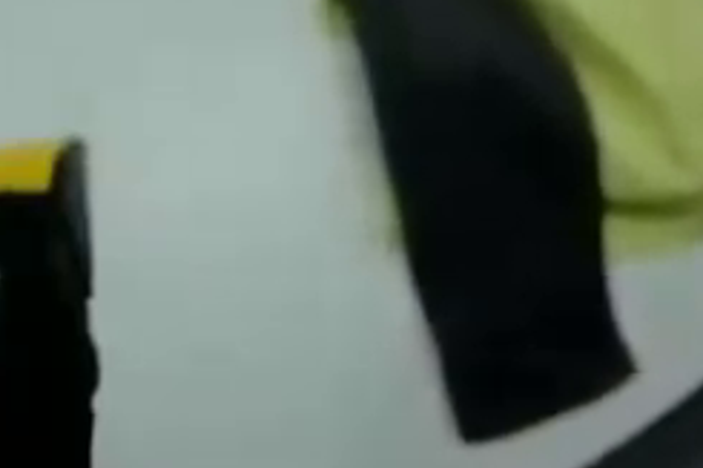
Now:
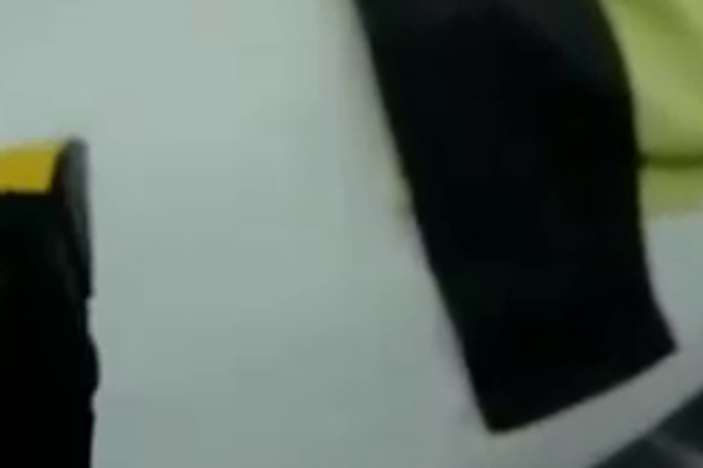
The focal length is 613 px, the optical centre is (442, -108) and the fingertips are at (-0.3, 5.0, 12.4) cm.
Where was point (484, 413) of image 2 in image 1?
[460, 425]
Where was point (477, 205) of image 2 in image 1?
[461, 239]
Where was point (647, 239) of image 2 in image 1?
[609, 276]
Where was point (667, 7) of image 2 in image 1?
[630, 75]
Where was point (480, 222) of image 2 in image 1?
[463, 258]
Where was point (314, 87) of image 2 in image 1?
[318, 134]
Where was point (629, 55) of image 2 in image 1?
[597, 115]
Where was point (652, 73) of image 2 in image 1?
[617, 131]
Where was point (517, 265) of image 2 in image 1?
[495, 297]
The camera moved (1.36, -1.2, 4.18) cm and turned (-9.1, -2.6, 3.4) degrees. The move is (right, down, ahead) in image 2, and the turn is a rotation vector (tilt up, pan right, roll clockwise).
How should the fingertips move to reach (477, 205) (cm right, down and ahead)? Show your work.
Same point in image 1: (461, 239)
Lens distortion: too large to triangulate
Estimated depth ≈ 22.4 cm
Right of the camera ≈ 1.4 cm
Down from the camera ≈ 12.6 cm
From the fingertips = (right, down, depth) - fingertips = (1.4, 12.6, 22.4) - (-0.3, 5.0, 12.4) = (1.7, 7.6, 10.0) cm
Between the fingers? no
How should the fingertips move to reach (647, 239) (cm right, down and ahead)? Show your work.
Same point in image 1: (609, 276)
Lens distortion: too large to triangulate
Estimated depth ≈ 23.3 cm
Right of the camera ≈ 9.3 cm
Down from the camera ≈ 15.7 cm
From the fingertips = (right, down, depth) - fingertips = (9.3, 15.7, 23.3) - (-0.3, 5.0, 12.4) = (9.6, 10.7, 10.9) cm
Between the fingers? no
